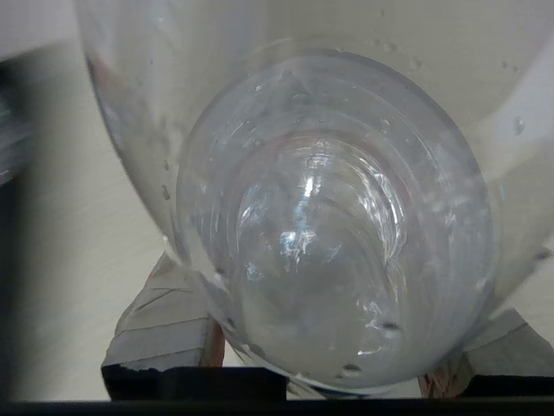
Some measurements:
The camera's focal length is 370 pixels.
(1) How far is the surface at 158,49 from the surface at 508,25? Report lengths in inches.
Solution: About 8.8 in, straight-line.
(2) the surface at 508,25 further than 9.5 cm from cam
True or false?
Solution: true
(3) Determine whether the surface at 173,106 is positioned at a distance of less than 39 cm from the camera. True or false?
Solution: true
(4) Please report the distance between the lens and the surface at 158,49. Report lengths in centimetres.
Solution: Its depth is about 23.9 cm.
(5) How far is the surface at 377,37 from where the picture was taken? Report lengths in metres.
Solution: I'd estimate 0.232 m.
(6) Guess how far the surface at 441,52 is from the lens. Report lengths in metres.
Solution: Estimated at 0.227 m.
